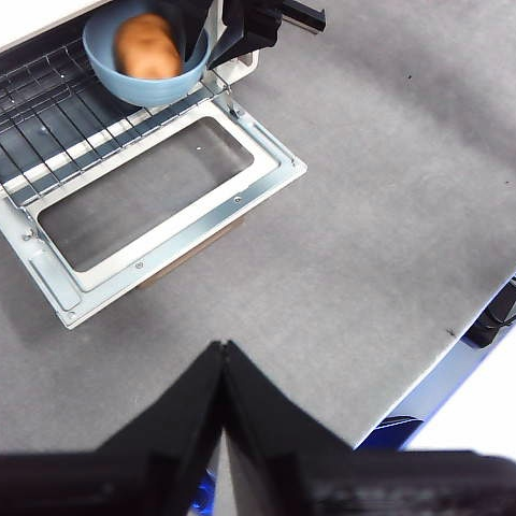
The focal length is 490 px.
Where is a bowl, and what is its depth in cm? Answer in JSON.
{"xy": [112, 70], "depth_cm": 46.9}
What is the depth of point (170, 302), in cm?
49.4
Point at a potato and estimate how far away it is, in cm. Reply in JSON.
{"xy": [148, 46], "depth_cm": 46.8}
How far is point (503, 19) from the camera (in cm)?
69.2
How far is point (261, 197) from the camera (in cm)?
49.7
